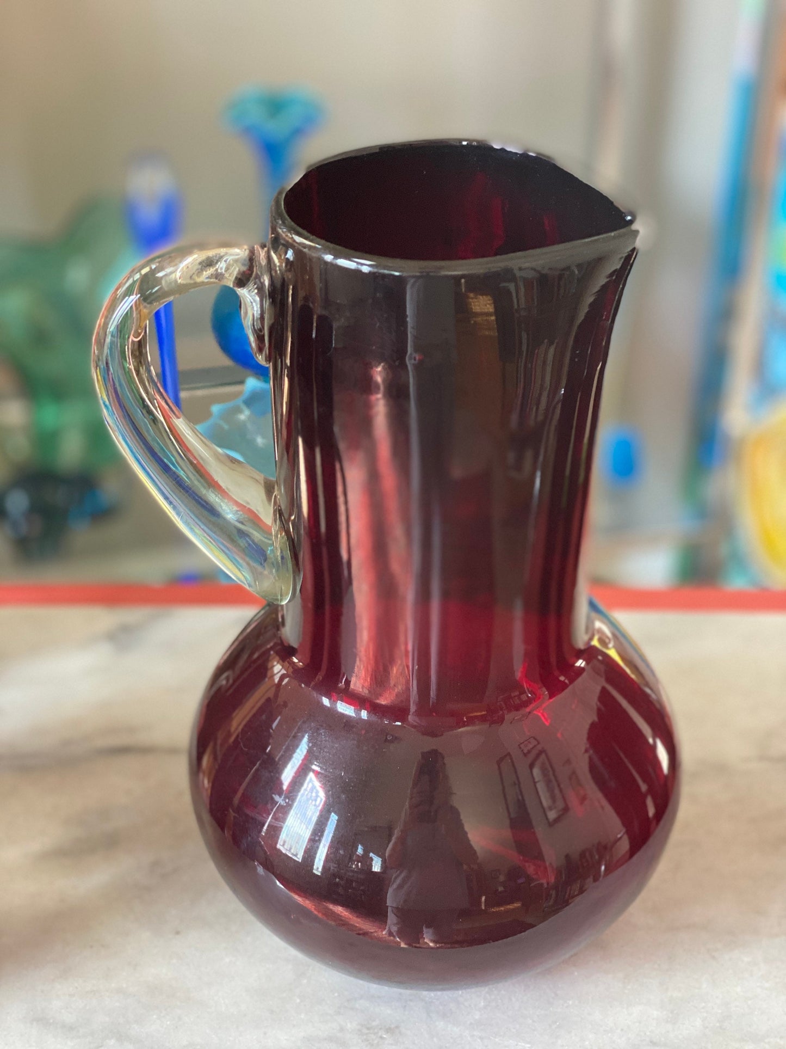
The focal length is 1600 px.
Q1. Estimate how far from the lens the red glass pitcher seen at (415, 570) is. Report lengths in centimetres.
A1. 43.0 cm

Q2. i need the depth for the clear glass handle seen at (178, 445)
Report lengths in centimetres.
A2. 46.3 cm

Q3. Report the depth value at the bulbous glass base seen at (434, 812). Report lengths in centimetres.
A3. 43.9 cm

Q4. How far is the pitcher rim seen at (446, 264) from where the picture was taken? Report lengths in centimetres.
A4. 39.3 cm

